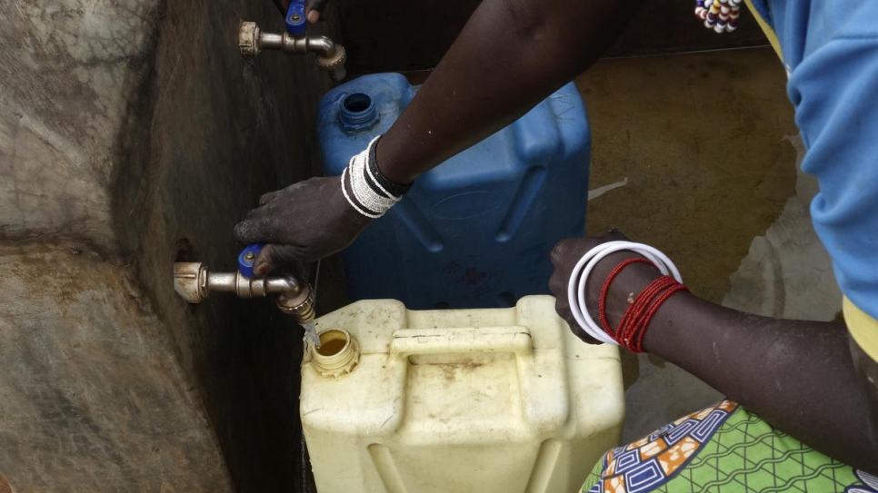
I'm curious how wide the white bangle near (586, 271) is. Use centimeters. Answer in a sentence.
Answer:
Measured across, the white bangle near (586, 271) comes to 8.0 centimeters.
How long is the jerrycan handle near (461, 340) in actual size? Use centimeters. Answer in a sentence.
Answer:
From one end to the other, the jerrycan handle near (461, 340) is roughly 11.7 centimeters.
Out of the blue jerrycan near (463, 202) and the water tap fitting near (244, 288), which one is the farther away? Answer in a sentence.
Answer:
Looking at the blue jerrycan near (463, 202) and the water tap fitting near (244, 288), the one further back is the blue jerrycan.
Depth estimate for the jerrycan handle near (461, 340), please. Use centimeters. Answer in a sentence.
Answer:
The jerrycan handle near (461, 340) has a depth from the camera of 99.8 centimeters.
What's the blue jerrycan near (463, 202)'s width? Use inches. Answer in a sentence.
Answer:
The real-world width of the blue jerrycan near (463, 202) is close to 10.3 inches.
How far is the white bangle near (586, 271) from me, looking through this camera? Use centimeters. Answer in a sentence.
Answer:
The white bangle near (586, 271) has a depth from the camera of 92.8 centimeters.
